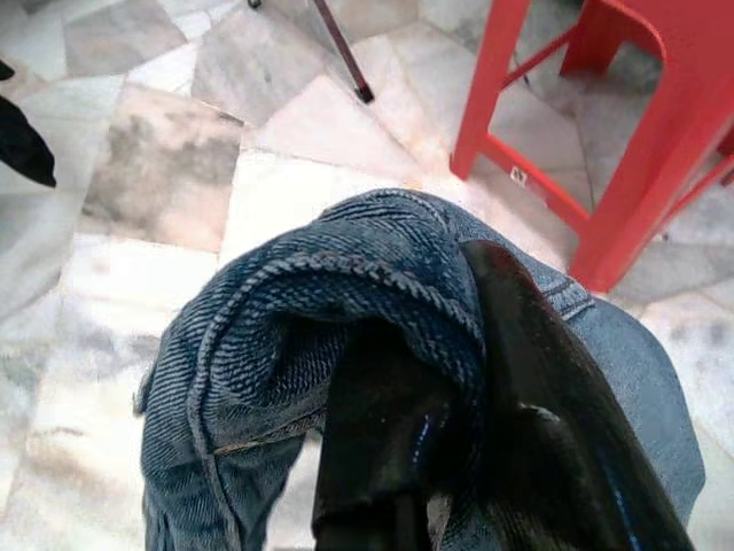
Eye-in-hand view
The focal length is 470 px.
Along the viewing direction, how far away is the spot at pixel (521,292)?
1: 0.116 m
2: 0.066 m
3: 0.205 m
2: 0.066 m
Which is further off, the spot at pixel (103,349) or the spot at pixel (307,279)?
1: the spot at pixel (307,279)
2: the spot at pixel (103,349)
2: the spot at pixel (103,349)
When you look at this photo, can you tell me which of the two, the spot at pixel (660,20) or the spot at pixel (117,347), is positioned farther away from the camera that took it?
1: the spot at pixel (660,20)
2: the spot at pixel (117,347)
2: the spot at pixel (117,347)
